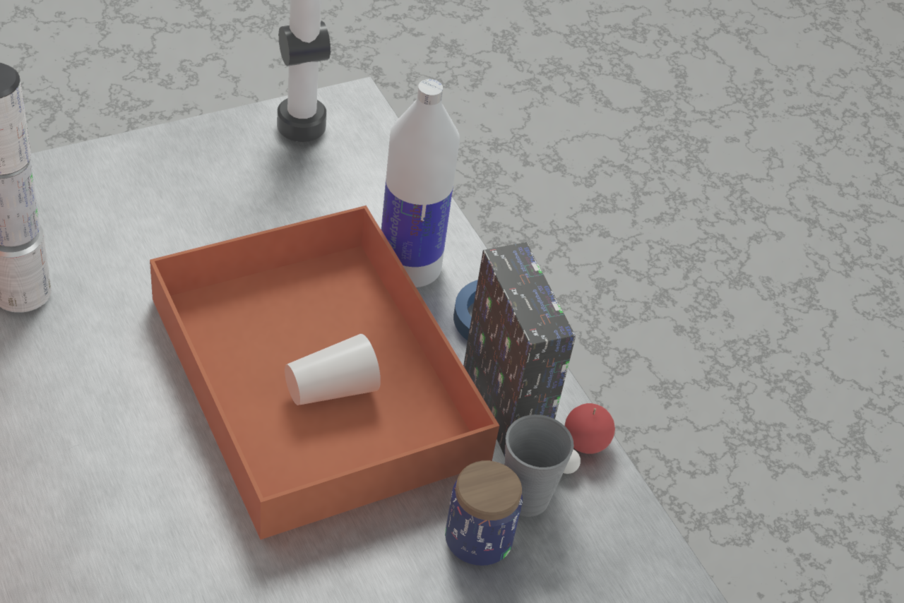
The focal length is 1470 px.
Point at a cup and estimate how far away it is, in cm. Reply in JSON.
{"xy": [539, 450], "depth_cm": 174.5}
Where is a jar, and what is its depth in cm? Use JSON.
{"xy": [484, 512], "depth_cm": 161.8}
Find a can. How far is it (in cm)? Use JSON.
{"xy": [25, 276], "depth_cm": 183.2}
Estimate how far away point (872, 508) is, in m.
2.67
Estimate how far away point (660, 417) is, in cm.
276.0
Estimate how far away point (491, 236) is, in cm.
304.2
